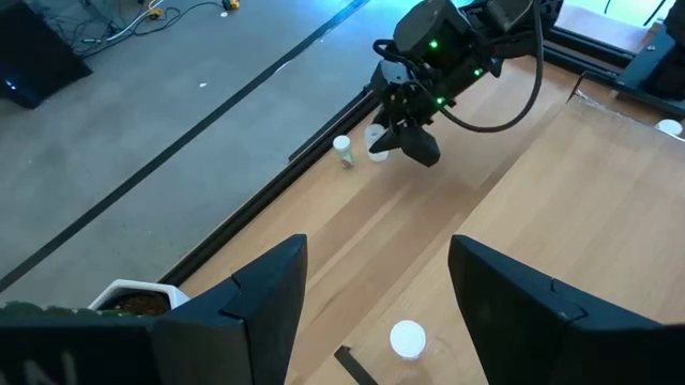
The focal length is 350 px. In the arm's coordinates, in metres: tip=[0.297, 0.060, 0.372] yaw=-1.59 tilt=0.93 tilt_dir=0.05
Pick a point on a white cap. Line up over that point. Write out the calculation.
White cap: at (408, 335)
Going straight down, the gripper lands at: (383, 361)
Gap right in the image ~ 0.020 m
Gap up in the image ~ 0.009 m
Image right, in the arm's axes = (cos(yaw), sin(yaw)) = (cos(-1.59), sin(-1.59)) = (-0.019, -1.000)
Image up, in the arm's axes = (-sin(yaw), cos(yaw)) = (1.000, -0.019)
Move = gap right * image right + gap up * image up = 0.020 * (-0.019, -1.000) + 0.009 * (1.000, -0.019) = (0.009, -0.020) m
Goal = tip + move = (0.297, 0.060) + (0.009, -0.020) = (0.306, 0.040) m
Distance to move = sqrt(0.009**2 + (-0.020)**2) = 0.022 m
Already lined up (within 0.02 m)? 0.022 >= 0.02, so no
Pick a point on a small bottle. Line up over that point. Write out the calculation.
Small bottle: at (340, 142)
Going straight down, the gripper lands at: (383, 361)
Gap right in the image ~ -0.048 m
Gap up in the image ~ 0.323 m
Image right, in the arm's axes = (cos(yaw), sin(yaw)) = (cos(-1.59), sin(-1.59)) = (-0.019, -1.000)
Image up, in the arm's axes = (-sin(yaw), cos(yaw)) = (1.000, -0.019)
Move = gap right * image right + gap up * image up = -0.048 * (-0.019, -1.000) + 0.323 * (1.000, -0.019) = (0.324, 0.042) m
Goal = tip + move = (0.297, 0.060) + (0.324, 0.042) = (0.621, 0.102) m
Distance to move = sqrt(0.324**2 + 0.042**2) = 0.327 m
Already lined up (within 0.02 m)? 0.327 >= 0.02, so no
